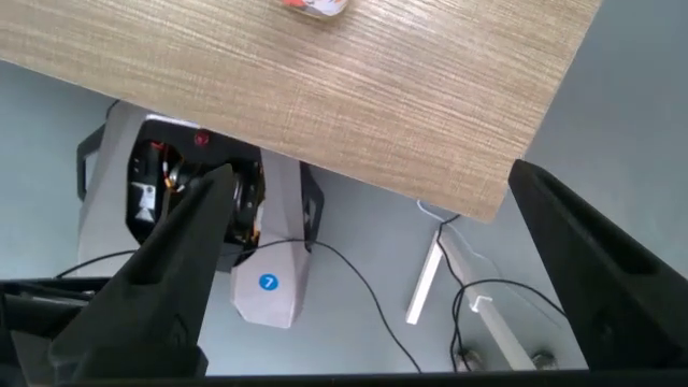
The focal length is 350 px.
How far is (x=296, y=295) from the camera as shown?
3.023 ft

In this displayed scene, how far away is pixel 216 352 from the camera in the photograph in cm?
125.1

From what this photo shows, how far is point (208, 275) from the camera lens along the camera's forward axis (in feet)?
0.315

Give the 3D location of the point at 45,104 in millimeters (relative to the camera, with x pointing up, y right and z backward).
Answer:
(248, -873, -1017)

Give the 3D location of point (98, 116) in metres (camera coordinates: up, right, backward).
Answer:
(0.217, -0.727, -1.030)

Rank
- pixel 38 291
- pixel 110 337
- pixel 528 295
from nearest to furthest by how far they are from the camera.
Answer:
pixel 110 337 < pixel 38 291 < pixel 528 295

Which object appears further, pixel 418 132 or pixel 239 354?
pixel 239 354

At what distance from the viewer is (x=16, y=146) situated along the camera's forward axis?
3.453 feet

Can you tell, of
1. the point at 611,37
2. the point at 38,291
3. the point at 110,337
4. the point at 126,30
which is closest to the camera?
the point at 110,337

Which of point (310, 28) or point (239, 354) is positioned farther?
point (239, 354)

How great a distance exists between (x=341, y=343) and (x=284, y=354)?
8.26 inches

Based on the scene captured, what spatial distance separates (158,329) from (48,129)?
130.5 centimetres

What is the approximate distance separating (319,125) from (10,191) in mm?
1308

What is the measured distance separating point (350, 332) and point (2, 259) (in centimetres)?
118.2

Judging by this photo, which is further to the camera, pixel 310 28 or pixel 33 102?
pixel 33 102

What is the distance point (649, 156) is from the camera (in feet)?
3.382

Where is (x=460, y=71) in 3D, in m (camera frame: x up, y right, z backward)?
(0.091, 0.088, -0.269)

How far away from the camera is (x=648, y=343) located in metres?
0.065

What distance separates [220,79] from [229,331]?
1168mm

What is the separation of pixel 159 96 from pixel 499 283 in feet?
3.750

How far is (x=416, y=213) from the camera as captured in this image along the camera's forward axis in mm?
1108

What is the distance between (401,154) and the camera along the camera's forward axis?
0.934 feet

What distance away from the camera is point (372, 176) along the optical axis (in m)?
0.290
